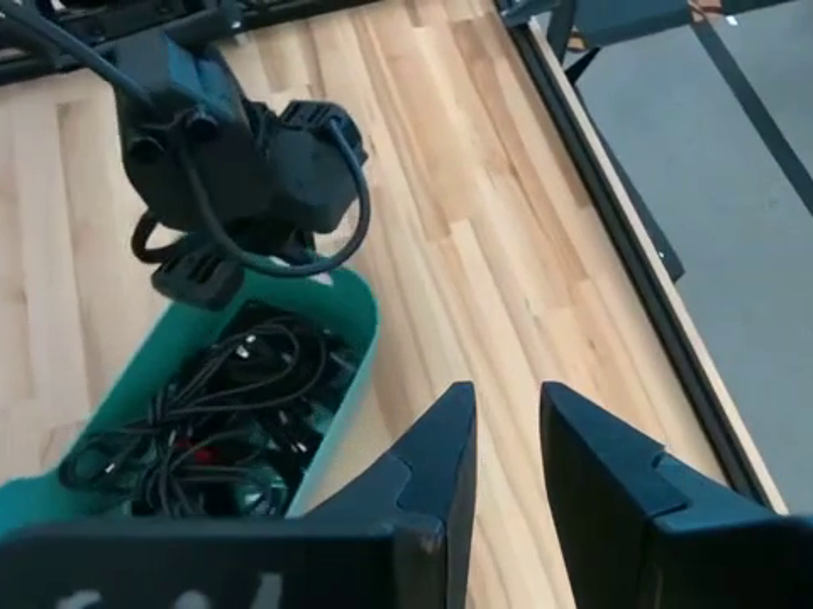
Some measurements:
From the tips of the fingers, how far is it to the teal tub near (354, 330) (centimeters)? 40.1
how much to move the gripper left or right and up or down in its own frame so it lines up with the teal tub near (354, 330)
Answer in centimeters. left: 10.8, down: 13.9
